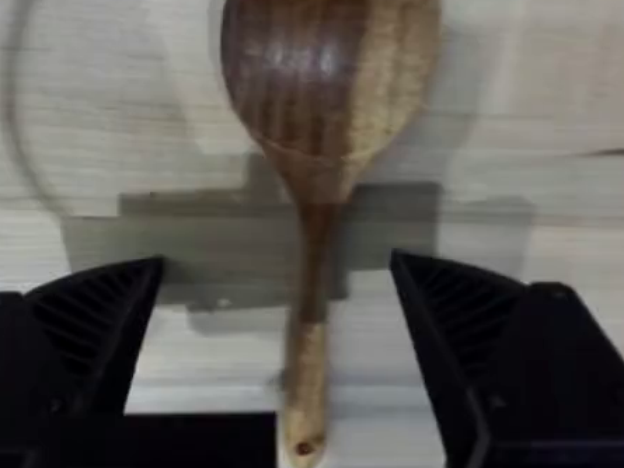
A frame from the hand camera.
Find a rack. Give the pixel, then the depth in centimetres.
no rack visible
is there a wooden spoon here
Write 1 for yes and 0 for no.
1
